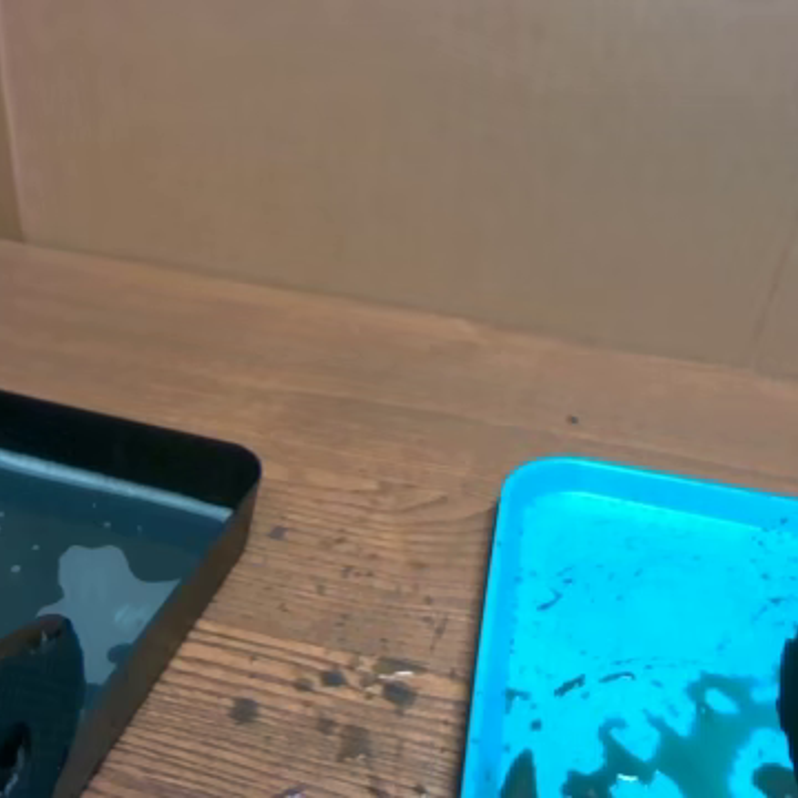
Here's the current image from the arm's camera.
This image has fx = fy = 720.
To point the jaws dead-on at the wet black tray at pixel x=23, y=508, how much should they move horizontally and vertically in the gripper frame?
19.7 cm to the left, 12.6 cm down.
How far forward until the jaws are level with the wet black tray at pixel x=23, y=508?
About 21.6 cm.
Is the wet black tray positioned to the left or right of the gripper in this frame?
Left.
